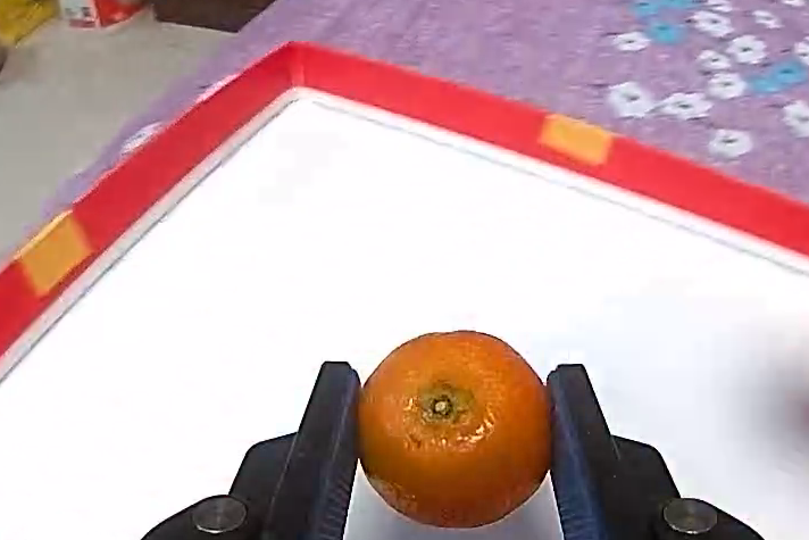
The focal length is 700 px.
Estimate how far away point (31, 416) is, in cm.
17.5
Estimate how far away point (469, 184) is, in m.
0.26
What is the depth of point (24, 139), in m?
1.45
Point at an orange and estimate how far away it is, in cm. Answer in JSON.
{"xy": [456, 428], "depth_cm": 10.3}
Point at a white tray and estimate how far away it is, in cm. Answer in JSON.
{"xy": [345, 274], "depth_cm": 22.6}
